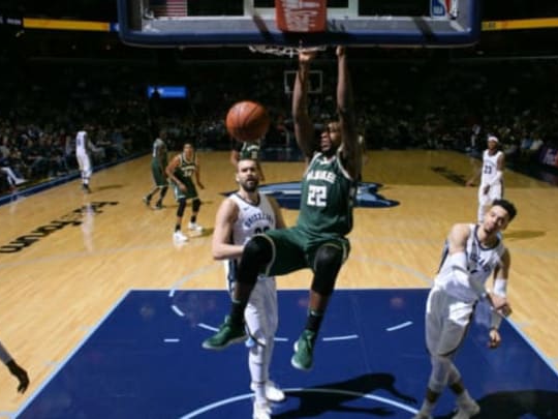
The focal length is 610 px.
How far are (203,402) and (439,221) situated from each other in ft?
26.9

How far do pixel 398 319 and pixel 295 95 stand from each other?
12.7 ft

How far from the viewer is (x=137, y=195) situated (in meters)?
15.8

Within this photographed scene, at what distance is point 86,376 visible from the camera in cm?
570

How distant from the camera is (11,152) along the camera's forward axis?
57.5 ft

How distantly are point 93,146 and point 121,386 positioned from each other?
1816 centimetres

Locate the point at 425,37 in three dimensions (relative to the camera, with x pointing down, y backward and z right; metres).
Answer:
(-1.55, -5.50, 1.32)

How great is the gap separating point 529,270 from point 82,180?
41.2 feet

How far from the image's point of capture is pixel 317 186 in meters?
4.07

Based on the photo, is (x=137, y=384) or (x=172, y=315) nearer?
(x=137, y=384)

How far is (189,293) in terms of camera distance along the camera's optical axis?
26.4 ft

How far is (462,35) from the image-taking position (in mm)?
5504

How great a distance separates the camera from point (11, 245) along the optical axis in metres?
10.8

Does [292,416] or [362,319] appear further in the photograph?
[362,319]

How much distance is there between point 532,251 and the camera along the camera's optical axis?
9.91 metres

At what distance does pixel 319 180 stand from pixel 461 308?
4.67 feet

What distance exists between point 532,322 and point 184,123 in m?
26.7

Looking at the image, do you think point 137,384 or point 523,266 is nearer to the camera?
point 137,384

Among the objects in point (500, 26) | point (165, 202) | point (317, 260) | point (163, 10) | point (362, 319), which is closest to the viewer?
point (317, 260)

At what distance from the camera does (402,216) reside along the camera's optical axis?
504 inches

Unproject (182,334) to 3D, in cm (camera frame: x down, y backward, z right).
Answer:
(134, -662, -103)

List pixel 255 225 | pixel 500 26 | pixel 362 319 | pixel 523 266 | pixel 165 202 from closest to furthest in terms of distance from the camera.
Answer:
1. pixel 255 225
2. pixel 362 319
3. pixel 523 266
4. pixel 165 202
5. pixel 500 26

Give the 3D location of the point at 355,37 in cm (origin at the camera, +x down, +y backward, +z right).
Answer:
(-155, -551, 70)
